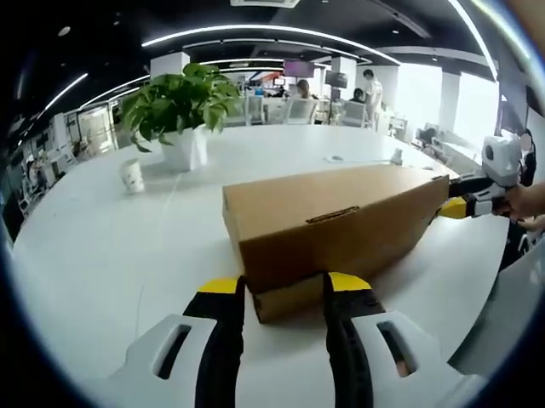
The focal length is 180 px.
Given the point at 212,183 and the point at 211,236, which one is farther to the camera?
the point at 212,183

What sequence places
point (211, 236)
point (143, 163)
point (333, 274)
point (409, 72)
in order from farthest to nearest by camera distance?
point (409, 72)
point (143, 163)
point (211, 236)
point (333, 274)

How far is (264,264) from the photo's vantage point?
0.096m

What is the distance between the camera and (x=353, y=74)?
485.6cm

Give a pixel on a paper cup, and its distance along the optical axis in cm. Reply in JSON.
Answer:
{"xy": [131, 174], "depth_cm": 34.1}

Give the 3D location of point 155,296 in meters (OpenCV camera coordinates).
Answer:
(-0.166, 0.134, 0.170)

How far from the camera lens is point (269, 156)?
1.868 feet

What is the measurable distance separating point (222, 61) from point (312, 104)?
17.392 ft

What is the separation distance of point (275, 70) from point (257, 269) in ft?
23.562

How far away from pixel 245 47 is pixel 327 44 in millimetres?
2643

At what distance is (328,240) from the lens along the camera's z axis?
10.6 cm

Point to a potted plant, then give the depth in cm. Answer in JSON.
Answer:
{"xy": [174, 110], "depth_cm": 35.0}

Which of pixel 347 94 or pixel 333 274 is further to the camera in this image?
pixel 347 94

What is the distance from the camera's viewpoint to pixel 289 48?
461.5 centimetres

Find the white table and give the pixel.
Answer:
(94, 255)

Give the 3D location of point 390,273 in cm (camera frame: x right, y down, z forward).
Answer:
(16.3, 11.4, 21.2)

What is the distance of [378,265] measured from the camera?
192 millimetres

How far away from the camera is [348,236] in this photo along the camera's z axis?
0.113 m

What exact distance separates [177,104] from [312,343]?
52.0cm

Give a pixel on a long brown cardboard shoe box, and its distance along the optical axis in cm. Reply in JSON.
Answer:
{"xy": [324, 225], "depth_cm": 9.9}

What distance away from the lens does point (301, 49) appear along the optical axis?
15.225 feet
